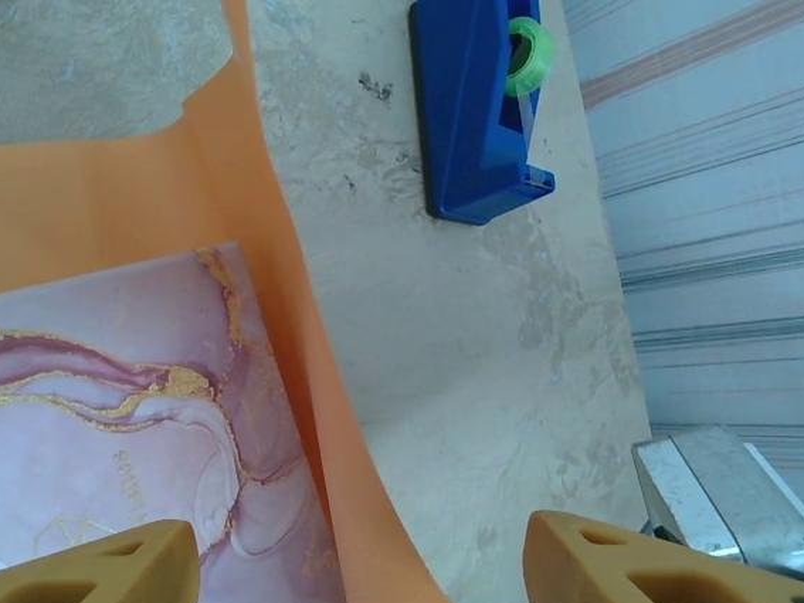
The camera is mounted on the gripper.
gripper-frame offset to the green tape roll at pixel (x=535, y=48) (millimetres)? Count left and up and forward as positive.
[-111, 83, 317]

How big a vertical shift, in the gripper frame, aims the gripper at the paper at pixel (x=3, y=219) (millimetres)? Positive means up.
22

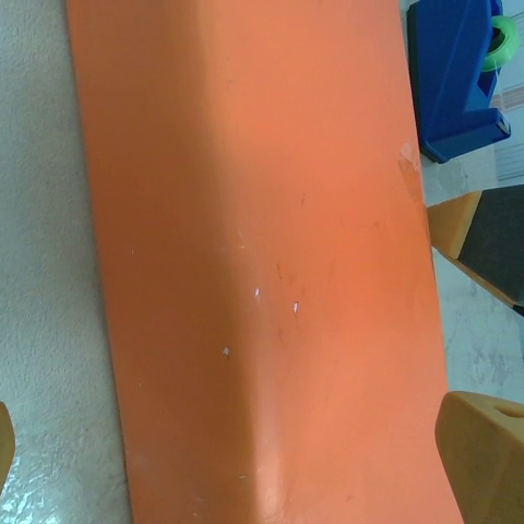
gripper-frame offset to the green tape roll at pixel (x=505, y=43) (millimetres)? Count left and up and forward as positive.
[-253, 80, 351]

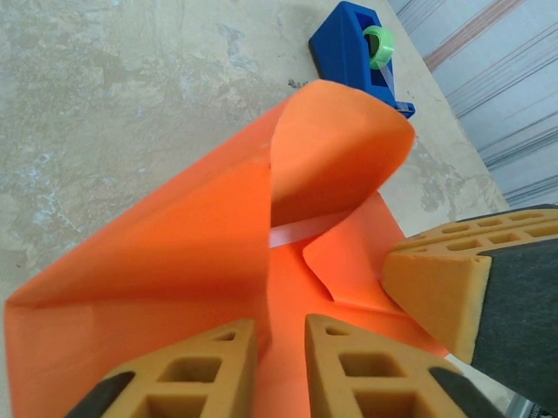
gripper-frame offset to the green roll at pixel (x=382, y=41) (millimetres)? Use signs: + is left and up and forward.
[-113, 73, 342]

